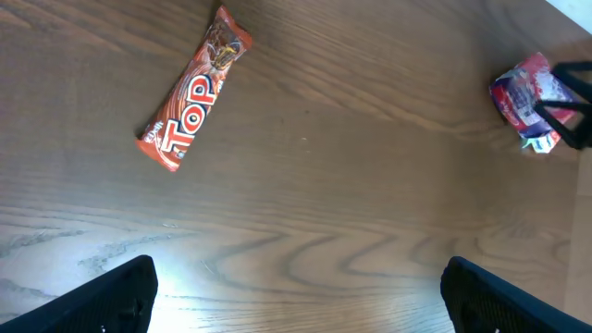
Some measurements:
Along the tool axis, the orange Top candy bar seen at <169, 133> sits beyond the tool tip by 21 centimeters.
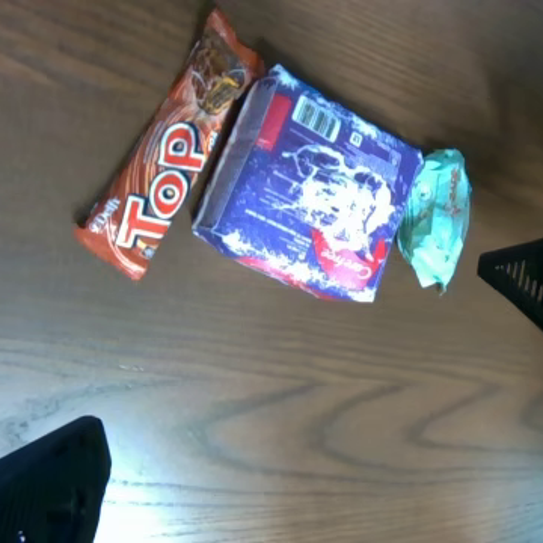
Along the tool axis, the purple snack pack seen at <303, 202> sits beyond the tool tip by 23 centimeters.
